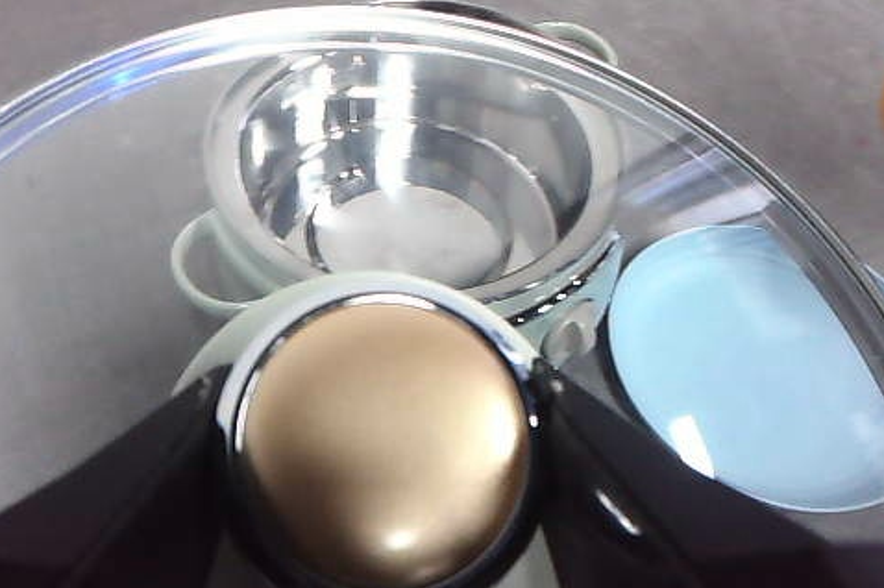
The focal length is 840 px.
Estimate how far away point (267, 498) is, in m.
0.103
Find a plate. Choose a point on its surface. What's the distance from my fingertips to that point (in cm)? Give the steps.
Where the fingertips would meet: pixel (379, 388), depth ≈ 13.3 cm
Plate: pixel (746, 367), depth ≈ 52.1 cm
Forward = object depth - fingertip depth = 52.1 - 13.3 = 38.8 cm
Right of the fingertips ≈ 22.6 cm
Down from the fingertips ≈ 6.5 cm
Total distance = sqrt(forward^2 + right^2 + down^2) = sqrt(38.8^2 + 22.6^2 + 6.5^2) = 45.4 cm
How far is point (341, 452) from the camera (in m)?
0.103
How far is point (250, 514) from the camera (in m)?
0.103
